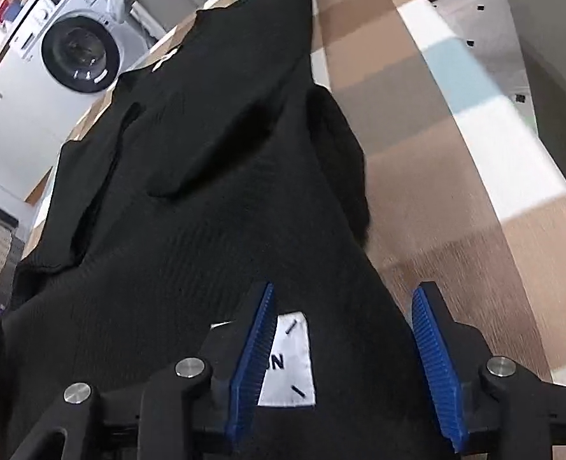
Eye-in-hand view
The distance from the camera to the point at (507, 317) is 5.2in.
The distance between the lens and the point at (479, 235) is 6.1in.
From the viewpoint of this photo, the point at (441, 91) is 7.9in away.
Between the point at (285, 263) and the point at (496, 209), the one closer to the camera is the point at (496, 209).
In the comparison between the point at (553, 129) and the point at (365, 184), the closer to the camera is the point at (365, 184).
